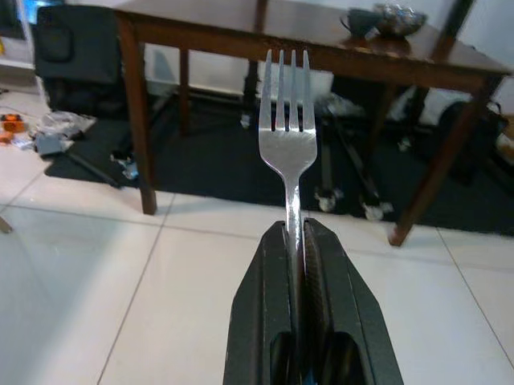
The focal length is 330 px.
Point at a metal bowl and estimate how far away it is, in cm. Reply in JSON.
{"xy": [400, 22], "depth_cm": 88.7}
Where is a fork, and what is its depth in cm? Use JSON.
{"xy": [287, 147], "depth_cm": 12.6}
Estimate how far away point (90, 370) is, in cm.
76.1
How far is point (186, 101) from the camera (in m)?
1.479
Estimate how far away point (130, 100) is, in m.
0.883
